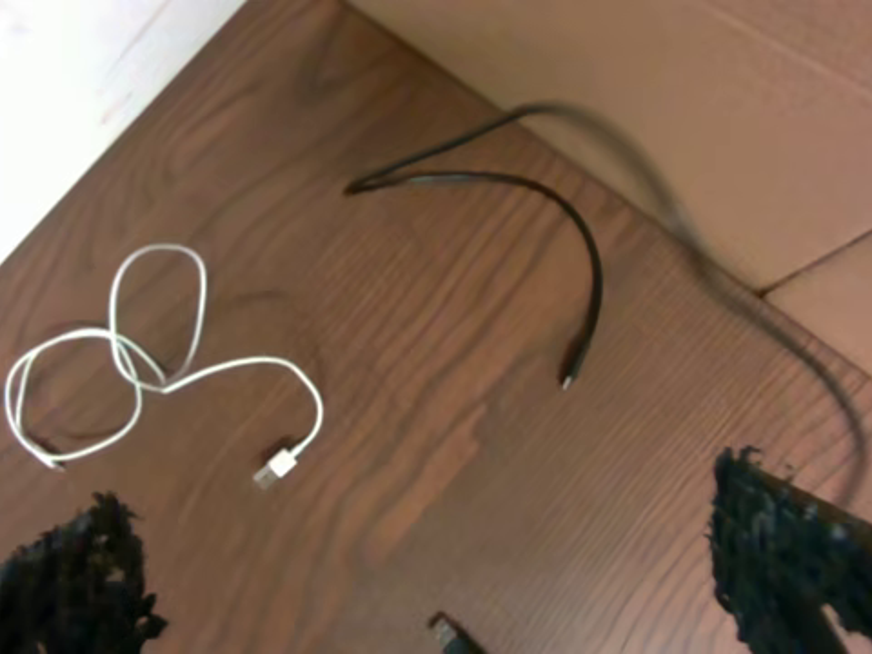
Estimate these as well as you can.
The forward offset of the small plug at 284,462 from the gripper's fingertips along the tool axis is 229 mm.
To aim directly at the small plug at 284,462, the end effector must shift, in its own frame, down.
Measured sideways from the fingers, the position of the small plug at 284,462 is 77 mm to the left.
